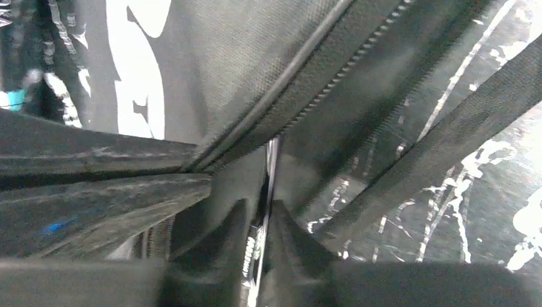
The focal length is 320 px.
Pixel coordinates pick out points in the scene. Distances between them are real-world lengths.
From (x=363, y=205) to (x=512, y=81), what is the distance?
8.6cm

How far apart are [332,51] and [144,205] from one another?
0.058 m

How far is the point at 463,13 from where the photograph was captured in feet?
0.399

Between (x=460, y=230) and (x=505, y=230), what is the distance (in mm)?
18

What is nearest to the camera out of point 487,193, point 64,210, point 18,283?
point 18,283

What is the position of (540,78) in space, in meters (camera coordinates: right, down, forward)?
(0.099, -0.028, 0.120)

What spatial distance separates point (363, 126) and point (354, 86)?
0.065 ft

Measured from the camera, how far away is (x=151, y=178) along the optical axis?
0.080 meters

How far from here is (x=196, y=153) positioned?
0.091 m

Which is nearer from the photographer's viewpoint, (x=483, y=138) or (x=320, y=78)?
(x=320, y=78)

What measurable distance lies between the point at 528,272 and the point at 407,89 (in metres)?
0.106

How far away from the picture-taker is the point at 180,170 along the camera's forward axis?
3.53 inches

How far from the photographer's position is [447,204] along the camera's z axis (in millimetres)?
154

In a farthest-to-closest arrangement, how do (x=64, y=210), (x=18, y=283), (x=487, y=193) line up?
1. (x=487, y=193)
2. (x=64, y=210)
3. (x=18, y=283)

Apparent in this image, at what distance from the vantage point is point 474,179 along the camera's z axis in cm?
14.5

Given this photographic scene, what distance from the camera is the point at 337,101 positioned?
0.512 ft

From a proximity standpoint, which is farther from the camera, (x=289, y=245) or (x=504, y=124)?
(x=504, y=124)

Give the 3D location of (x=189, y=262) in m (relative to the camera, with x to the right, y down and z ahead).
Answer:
(-0.020, 0.026, 0.076)

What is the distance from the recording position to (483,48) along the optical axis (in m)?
0.123

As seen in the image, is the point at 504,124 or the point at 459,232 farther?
the point at 459,232

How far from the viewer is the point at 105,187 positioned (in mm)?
69

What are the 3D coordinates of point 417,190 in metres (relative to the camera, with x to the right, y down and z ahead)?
(0.072, 0.018, 0.158)

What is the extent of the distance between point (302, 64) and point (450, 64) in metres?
0.085
